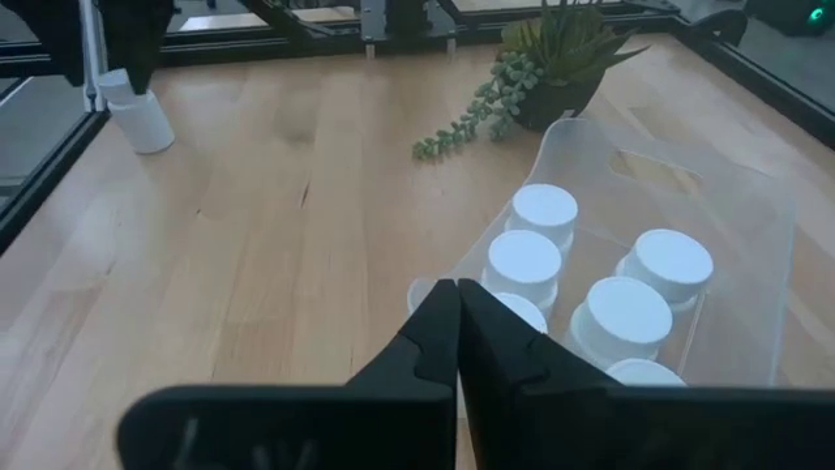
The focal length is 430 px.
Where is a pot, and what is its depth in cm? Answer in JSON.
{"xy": [552, 103], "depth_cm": 38.4}
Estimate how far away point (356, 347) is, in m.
0.260
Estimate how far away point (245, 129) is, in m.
0.441
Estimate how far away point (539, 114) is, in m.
0.396
